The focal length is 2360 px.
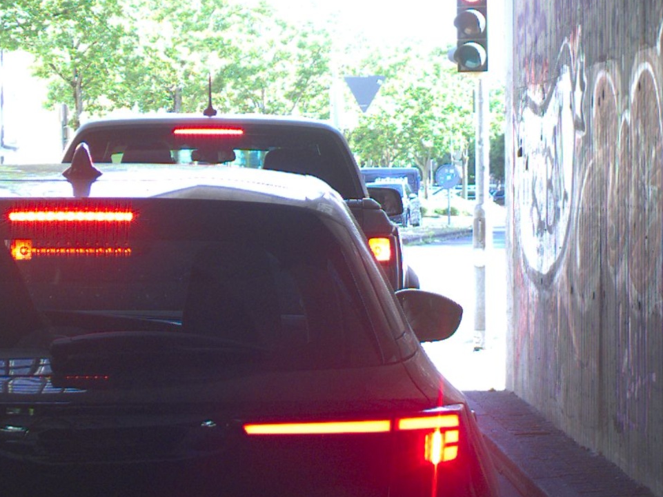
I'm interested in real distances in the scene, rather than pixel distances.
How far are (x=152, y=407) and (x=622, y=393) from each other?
7768mm

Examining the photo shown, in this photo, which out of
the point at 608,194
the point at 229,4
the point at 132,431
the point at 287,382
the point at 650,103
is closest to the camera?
the point at 132,431

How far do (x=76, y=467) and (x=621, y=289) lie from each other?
25.8ft

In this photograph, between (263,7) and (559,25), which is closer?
(559,25)

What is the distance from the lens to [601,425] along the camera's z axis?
12.6 meters

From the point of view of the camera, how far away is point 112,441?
4.33m

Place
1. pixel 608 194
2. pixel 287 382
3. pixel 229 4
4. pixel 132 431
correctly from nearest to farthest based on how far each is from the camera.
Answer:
pixel 132 431
pixel 287 382
pixel 608 194
pixel 229 4

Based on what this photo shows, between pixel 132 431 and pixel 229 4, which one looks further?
pixel 229 4

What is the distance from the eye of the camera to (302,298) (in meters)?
4.75

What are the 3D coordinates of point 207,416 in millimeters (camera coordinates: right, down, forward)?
(-230, 310, 4379)

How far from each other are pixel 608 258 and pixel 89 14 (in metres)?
49.8

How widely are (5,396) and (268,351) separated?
1.74ft

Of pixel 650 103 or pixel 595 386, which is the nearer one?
pixel 650 103

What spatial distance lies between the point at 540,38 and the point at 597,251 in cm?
293

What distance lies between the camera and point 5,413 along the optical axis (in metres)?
4.32

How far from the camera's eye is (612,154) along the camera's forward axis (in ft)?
40.2

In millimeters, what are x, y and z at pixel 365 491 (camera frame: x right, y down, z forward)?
(62, 445, 4366)

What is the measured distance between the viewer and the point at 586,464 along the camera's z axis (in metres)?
12.0

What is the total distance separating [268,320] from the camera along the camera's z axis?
180 inches

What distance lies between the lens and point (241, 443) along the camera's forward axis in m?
4.38

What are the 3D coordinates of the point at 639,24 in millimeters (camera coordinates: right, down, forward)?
(1477, -1068, 11340)

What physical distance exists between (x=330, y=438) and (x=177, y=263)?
587 millimetres

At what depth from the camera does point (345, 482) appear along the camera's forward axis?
4367 mm
